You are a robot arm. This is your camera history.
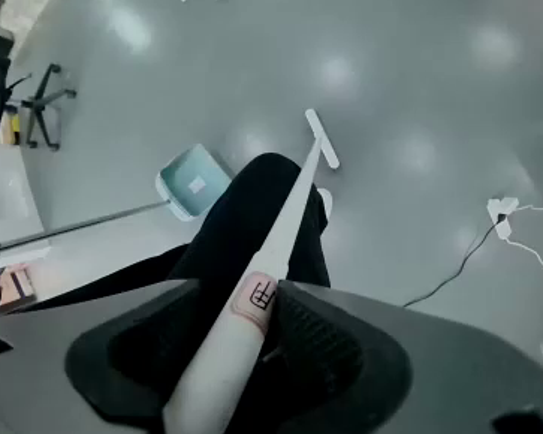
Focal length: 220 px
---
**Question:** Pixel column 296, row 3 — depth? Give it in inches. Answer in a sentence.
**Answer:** That's 29.6in.

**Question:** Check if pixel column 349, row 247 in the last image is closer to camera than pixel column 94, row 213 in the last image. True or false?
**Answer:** true

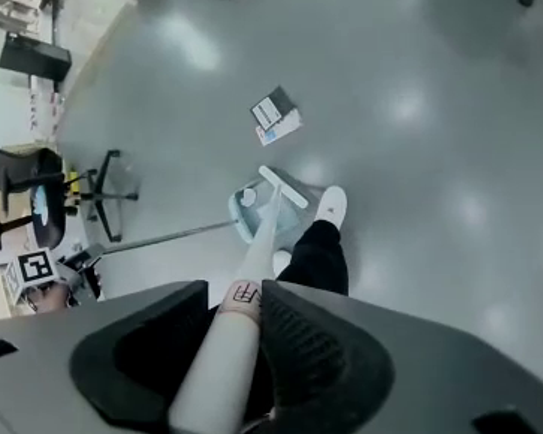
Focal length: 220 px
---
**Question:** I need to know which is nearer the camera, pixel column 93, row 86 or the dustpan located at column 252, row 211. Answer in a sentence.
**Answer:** The dustpan located at column 252, row 211 sits closer.

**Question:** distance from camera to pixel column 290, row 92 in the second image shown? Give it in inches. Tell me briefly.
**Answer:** 35.4in.

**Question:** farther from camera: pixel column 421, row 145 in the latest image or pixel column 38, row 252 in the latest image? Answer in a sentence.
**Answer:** It would be pixel column 421, row 145 in the latest image.

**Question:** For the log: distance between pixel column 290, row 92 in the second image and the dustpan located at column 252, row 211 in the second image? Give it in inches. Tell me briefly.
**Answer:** Approximately 22.5in.

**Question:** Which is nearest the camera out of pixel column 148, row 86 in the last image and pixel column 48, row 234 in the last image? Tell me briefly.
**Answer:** pixel column 48, row 234 in the last image

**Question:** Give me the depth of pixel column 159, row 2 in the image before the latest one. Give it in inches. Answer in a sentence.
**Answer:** It's 32.9in away.

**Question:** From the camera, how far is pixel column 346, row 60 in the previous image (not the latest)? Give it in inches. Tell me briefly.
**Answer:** Roughly 30.8in.

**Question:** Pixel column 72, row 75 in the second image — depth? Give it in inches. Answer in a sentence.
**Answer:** The camera is 87.1in from pixel column 72, row 75 in the second image.

